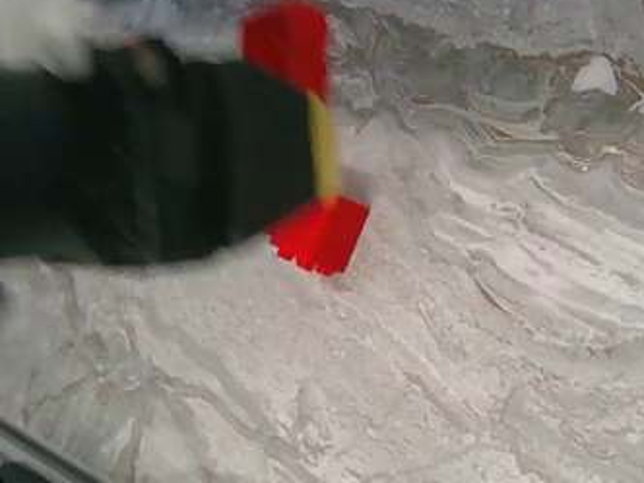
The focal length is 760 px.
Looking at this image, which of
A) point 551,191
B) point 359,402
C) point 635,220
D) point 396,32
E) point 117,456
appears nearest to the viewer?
point 635,220

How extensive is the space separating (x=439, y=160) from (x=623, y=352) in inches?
5.45

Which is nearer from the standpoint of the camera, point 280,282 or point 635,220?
point 635,220

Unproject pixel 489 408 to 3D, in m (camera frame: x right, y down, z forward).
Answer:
(0.079, 0.079, 0.347)

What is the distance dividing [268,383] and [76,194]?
23.9 centimetres

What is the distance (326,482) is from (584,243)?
0.599 feet

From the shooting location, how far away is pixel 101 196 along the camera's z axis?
223 millimetres

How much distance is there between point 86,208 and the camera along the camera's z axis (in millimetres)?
222

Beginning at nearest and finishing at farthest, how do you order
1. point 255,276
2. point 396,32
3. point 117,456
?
point 396,32 < point 255,276 < point 117,456

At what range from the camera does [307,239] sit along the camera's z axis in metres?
0.40

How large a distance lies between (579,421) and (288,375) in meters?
0.17

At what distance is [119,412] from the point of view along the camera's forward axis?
0.51 meters

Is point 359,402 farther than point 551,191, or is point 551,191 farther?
point 359,402

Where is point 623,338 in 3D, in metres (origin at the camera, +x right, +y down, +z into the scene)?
(0.130, 0.042, 0.316)

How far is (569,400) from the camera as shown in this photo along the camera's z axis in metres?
0.32

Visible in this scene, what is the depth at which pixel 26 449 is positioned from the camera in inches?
22.50

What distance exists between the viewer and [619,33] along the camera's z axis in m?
0.35

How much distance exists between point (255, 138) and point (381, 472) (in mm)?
207

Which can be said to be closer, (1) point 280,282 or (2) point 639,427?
(2) point 639,427

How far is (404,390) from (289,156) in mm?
170

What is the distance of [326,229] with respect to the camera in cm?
39.5

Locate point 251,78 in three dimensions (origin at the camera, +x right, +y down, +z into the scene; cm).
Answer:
(-2.1, -4.9, 24.1)

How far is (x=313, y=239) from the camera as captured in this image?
15.52 inches
